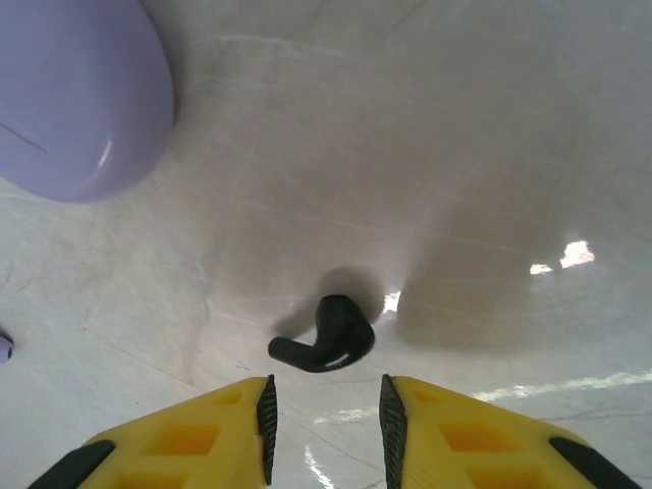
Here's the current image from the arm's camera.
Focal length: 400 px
1. My fingers vs the black earbud: how far apart, left to right? Answer in a sentence.
To line the gripper up with the black earbud, it needs to move 0.4 cm right.
2. Up or down, and how much, to bring the fingers in line with the black earbud in the wrist camera picture? Answer in a sentence.
In the end effector frame, the vertical misalignment between the approach axis and the black earbud is 1.4 cm up.
3. How far into the scene is the black earbud, counting from the camera? Answer in a sentence.
The camera depth at the black earbud is 9.1 cm.
